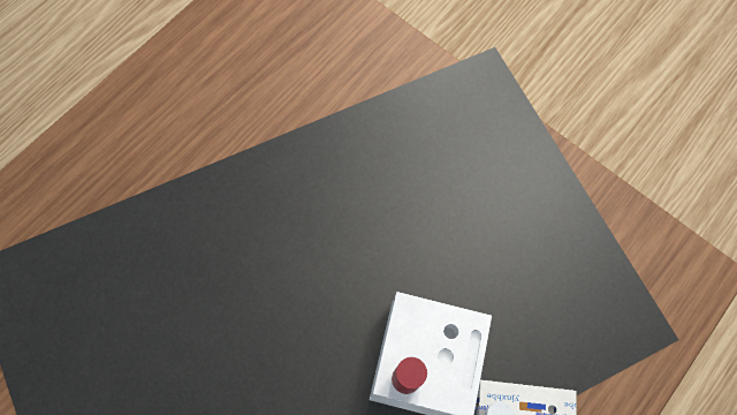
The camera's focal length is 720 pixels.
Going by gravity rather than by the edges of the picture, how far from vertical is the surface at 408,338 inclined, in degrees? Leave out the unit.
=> 90
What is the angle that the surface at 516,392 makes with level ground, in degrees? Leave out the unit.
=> 0
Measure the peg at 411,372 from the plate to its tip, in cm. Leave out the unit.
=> 4.7
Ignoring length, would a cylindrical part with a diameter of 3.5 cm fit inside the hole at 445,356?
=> no
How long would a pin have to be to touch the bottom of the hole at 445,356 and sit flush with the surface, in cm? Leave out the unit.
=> 0.6
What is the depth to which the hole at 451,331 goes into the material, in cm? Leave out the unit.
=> 2.0
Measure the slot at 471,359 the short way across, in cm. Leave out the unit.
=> 1.1
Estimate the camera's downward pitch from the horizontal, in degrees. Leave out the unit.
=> 69
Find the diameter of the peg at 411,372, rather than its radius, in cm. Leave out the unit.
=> 2.9
